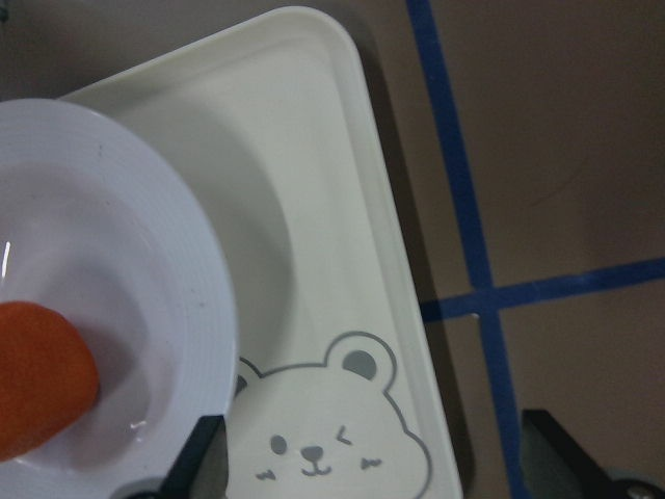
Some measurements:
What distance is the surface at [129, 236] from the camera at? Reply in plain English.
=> About 0.240 m from the camera.
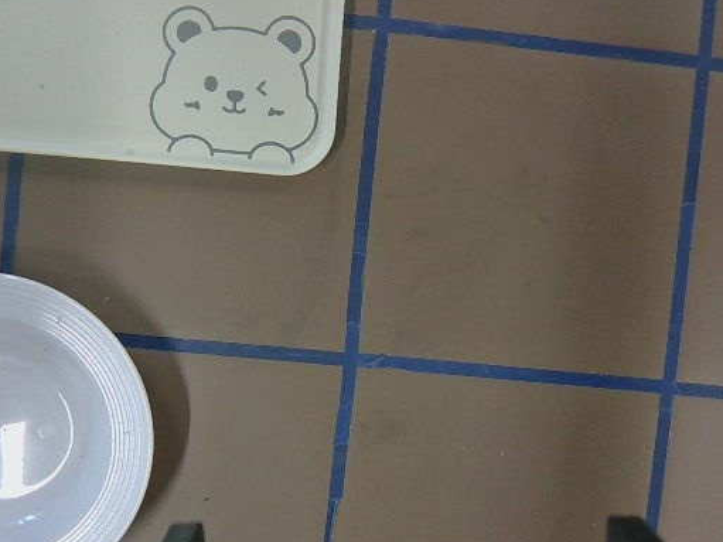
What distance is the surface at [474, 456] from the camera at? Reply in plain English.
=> About 0.481 m from the camera.
